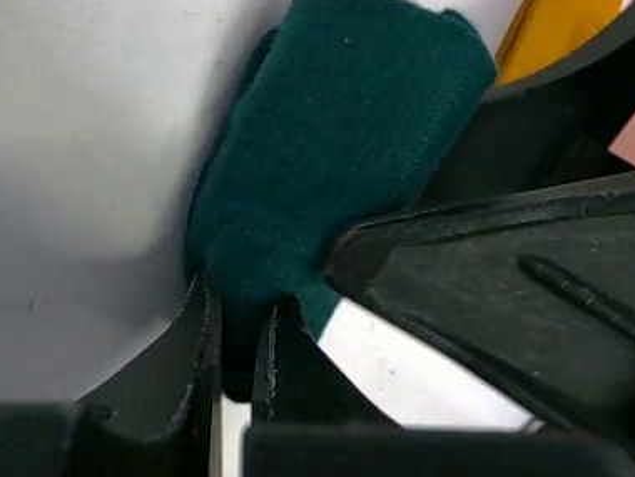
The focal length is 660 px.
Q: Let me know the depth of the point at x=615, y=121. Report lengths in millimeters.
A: About 186 millimeters
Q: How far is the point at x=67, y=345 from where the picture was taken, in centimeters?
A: About 13.5 centimeters
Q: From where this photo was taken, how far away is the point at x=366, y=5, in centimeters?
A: About 12.8 centimeters
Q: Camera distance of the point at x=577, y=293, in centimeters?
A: About 12.2 centimeters
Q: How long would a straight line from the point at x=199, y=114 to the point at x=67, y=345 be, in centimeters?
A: About 5.7 centimeters
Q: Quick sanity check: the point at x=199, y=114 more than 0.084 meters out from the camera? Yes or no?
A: Yes
